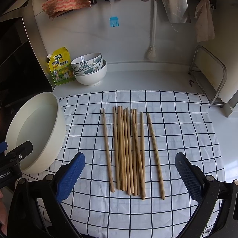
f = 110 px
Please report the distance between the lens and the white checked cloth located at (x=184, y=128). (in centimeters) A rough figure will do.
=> 28
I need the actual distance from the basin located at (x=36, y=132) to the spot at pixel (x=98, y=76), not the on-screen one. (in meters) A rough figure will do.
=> 0.30
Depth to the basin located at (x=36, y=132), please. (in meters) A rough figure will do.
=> 0.32
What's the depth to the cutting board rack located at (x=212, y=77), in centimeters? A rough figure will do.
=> 27
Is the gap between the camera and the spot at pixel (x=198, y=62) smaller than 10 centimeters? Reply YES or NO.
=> NO
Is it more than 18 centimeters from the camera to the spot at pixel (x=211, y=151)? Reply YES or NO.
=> YES
